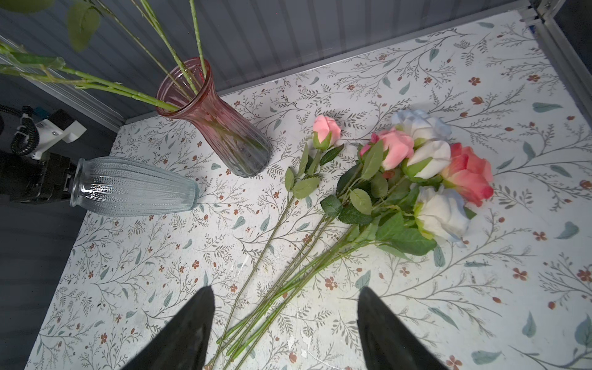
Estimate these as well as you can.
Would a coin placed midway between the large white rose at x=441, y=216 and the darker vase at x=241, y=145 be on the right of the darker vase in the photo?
yes
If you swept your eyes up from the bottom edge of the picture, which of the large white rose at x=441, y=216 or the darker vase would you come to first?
the large white rose
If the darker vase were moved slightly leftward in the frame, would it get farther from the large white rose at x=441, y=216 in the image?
yes
